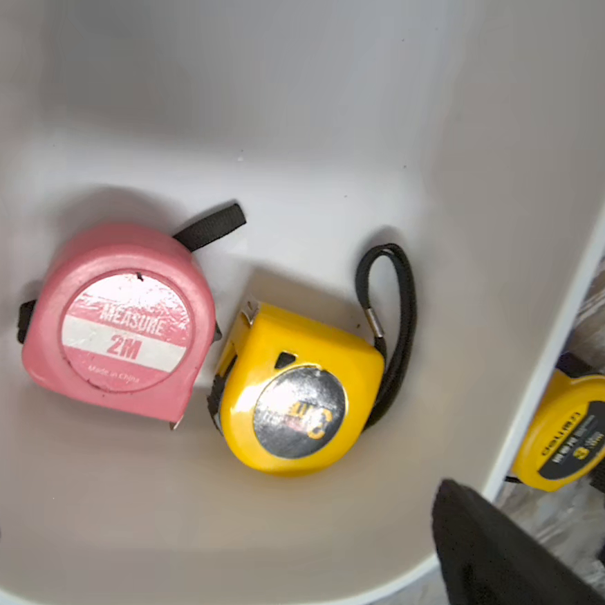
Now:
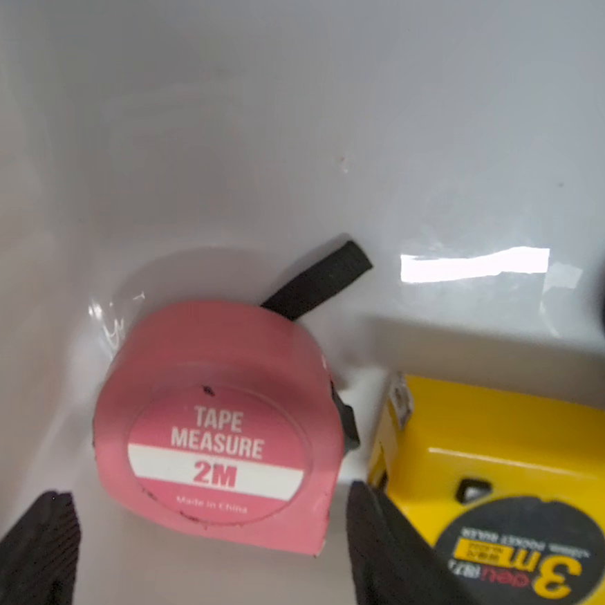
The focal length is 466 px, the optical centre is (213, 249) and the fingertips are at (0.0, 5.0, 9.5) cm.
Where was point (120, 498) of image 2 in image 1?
[40, 370]
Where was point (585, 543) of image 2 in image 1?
[336, 401]
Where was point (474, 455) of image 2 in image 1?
[289, 338]
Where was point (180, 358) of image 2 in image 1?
[121, 251]
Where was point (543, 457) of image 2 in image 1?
[323, 343]
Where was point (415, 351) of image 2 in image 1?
[258, 285]
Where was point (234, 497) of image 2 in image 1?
[133, 368]
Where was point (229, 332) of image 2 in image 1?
[154, 242]
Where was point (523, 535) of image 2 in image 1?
[306, 394]
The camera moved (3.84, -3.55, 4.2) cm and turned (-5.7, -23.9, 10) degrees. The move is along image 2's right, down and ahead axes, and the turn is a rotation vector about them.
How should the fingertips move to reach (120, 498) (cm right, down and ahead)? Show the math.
Same point in image 1: (40, 370)
Lens distortion: small
With the camera's turn undone = (40, 370) rotated by (5.7, 23.9, -10) degrees = (260, 326)
Disparity in y = 326 − 498 = -172 px
Pixels from centre = 326 − 249 = 77 px
Depth = (focal length × move down − pixels from centre × move ahead) ÷ disparity = (466 × (-3.55) − 77 × 4.2) ÷ (-172) = (-1654.3 − 323.4) ÷ (-172) = -1977.7 ÷ (-172) = 11.5 cm
Right of the camera ≈ -2.3 cm
Down from the camera ≈ 5.7 cm
Offset = (right, down, depth) − fingertips = (-2.3, 5.7, 11.5) − (0.0, 5.0, 9.5) = (-2.3, 0.7, 2.0) cm
If I closed now, would that point be between the fingertips? maybe
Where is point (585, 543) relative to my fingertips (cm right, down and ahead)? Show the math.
Same point in image 1: (336, 401)
Lens distortion: small
With the camera's turn undone = (336, 401) rotated by (5.7, 23.9, -10) degrees = (606, 334)
Disparity in y = 334 − 543 = -209 px
Pixels from centre = 334 − 249 = 85 px
Depth = (focal length × move down − pixels from centre × move ahead) ÷ disparity = (466 × (-3.55) − 85 × 4.2) ÷ (-209) = (-1654.3 − 357) ÷ (-209) = -2011.3 ÷ (-209) = 9.6 cm
Right of the camera ≈ 7.7 cm
Down from the camera ≈ 5.7 cm
Offset = (right, down, depth) − fingertips = (7.7, 5.7, 9.6) − (0.0, 5.0, 9.5) = (7.7, 0.7, 0.1) cm
If I closed now, would that point be between the fingertips? no
